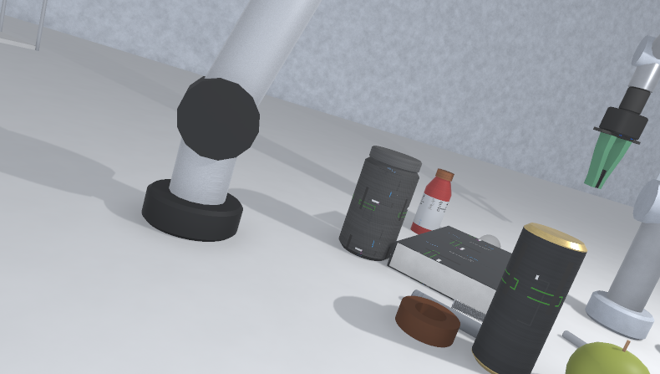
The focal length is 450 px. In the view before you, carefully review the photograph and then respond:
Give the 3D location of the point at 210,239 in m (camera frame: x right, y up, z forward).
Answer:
(-0.125, -0.056, 0.476)

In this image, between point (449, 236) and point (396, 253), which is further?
point (449, 236)

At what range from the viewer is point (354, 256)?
0.58 meters

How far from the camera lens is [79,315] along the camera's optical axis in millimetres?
300

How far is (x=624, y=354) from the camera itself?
1.215 feet

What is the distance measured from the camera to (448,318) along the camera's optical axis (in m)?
0.43

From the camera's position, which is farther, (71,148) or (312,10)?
(71,148)

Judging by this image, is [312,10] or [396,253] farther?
[396,253]

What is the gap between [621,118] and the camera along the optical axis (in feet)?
2.97

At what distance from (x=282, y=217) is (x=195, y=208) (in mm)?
193

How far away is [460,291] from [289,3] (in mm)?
372

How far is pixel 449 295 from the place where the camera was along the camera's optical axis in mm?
541

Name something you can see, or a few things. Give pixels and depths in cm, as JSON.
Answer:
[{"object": "bottle", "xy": [434, 203], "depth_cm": 77.5}, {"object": "book", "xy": [452, 264], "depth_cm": 55.1}, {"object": "can", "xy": [527, 301], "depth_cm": 37.5}]

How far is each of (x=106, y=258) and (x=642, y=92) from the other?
3.270ft

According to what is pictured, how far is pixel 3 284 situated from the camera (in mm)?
306

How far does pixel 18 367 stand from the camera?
0.24 metres

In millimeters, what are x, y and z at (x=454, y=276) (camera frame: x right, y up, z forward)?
(149, -107, 538)

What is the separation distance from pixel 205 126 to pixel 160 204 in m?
0.09
